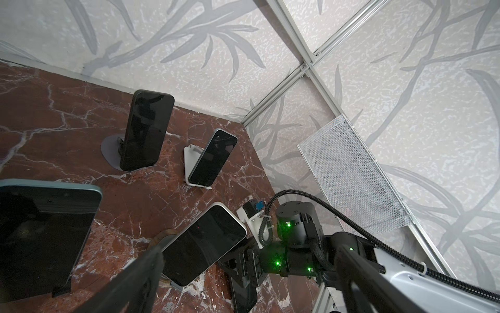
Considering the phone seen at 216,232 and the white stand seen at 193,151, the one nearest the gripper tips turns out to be the phone.
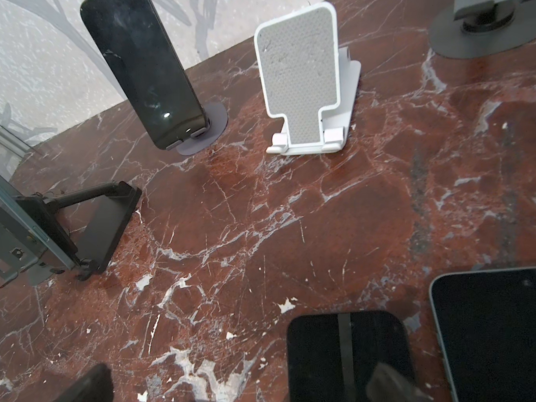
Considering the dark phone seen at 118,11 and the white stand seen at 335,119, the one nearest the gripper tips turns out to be the white stand.
